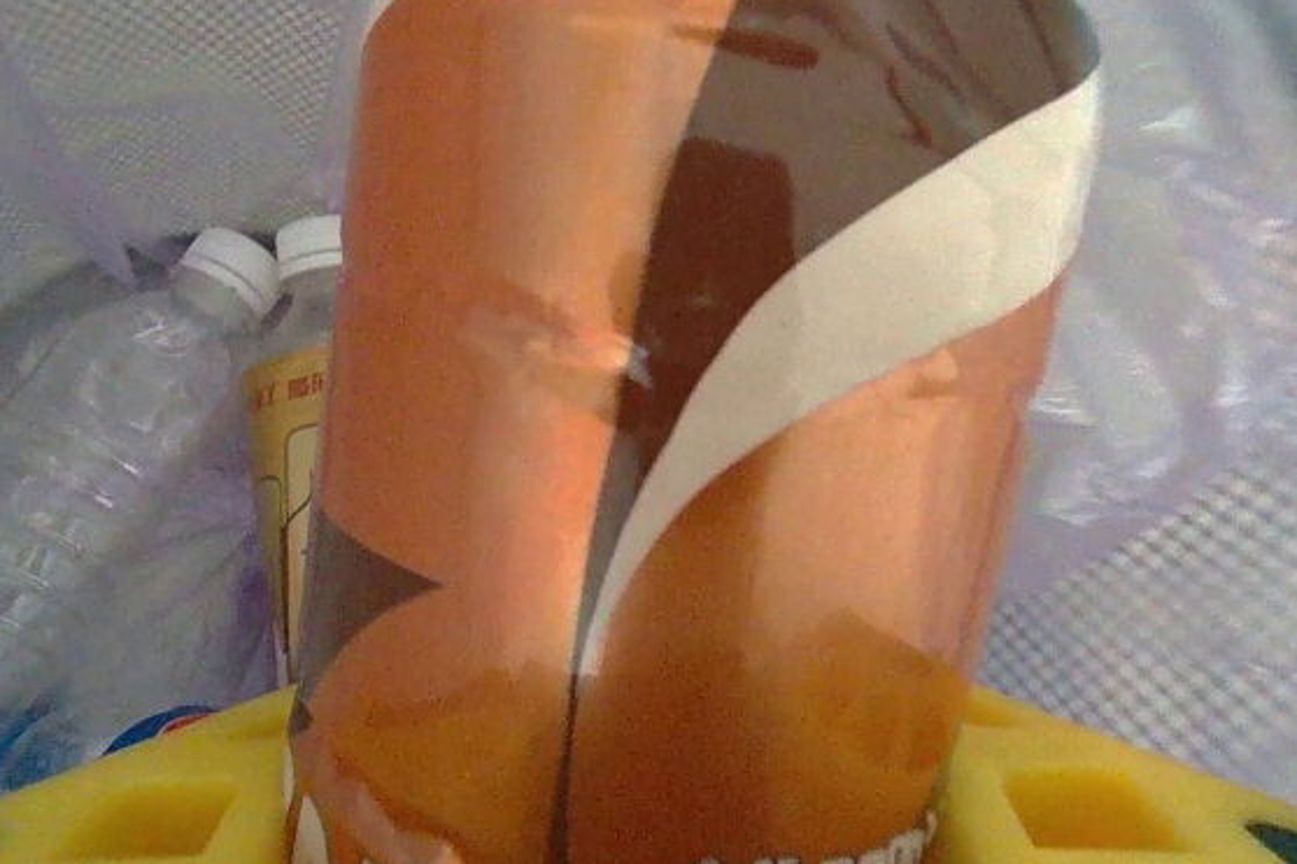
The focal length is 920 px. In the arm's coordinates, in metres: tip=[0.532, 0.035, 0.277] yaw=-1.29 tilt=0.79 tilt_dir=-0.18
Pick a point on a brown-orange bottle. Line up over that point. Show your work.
Brown-orange bottle: at (685, 427)
Where the gripper would land: (609, 731)
Offset right in the image ~ -0.014 m (measured in the arm's xy plane; from this camera angle, the point appears right of the landing spot)
Offset up in the image ~ 0.024 m
Image right, in the arm's axes = (cos(yaw), sin(yaw)) = (cos(-1.29), sin(-1.29)) = (0.277, -0.961)
Image up, in the arm's axes = (-sin(yaw), cos(yaw)) = (0.961, 0.277)
Move = offset right * image right + offset up * image up = -0.014 * (0.277, -0.961) + 0.024 * (0.961, 0.277) = (0.019, 0.020) m
Goal = tip + move = (0.532, 0.035) + (0.019, 0.020) = (0.551, 0.055) m
Distance to move = sqrt(0.019**2 + 0.020**2) = 0.028 m
Lined up to begin with (within 0.02 m)? 0.028 >= 0.02, so no
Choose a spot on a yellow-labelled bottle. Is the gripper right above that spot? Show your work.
Yellow-labelled bottle: at (296, 434)
Where the gripper would land: (609, 731)
Offset right in the image ~ -0.014 m
Offset up in the image ~ 0.061 m
Image right, in the arm's axes = (cos(yaw), sin(yaw)) = (cos(-1.29), sin(-1.29)) = (0.277, -0.961)
Image up, in the arm's axes = (-sin(yaw), cos(yaw)) = (0.961, 0.277)
Move = offset right * image right + offset up * image up = -0.014 * (0.277, -0.961) + 0.061 * (0.961, 0.277) = (0.055, 0.030) m
Goal = tip + move = (0.532, 0.035) + (0.055, 0.030) = (0.587, 0.065) m
Distance to move = sqrt(0.055**2 + 0.030**2) = 0.063 m
Lined up (within 0.02 m)? 0.063 >= 0.02, so no
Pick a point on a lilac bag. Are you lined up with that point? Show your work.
Lilac bag: at (1172, 336)
Where the gripper would land: (609, 731)
Offset right in the image ~ 0.072 m
Offset up in the image ~ 0.046 m
Image right, in the arm's axes = (cos(yaw), sin(yaw)) = (cos(-1.29), sin(-1.29)) = (0.277, -0.961)
Image up, in the arm's axes = (-sin(yaw), cos(yaw)) = (0.961, 0.277)
Move = offset right * image right + offset up * image up = 0.072 * (0.277, -0.961) + 0.046 * (0.961, 0.277) = (0.064, -0.056) m
Goal = tip + move = (0.532, 0.035) + (0.064, -0.056) = (0.596, -0.021) m
Distance to move = sqrt(0.064**2 + (-0.056)**2) = 0.085 m
Lined up (within 0.02 m)? 0.085 >= 0.02, so no
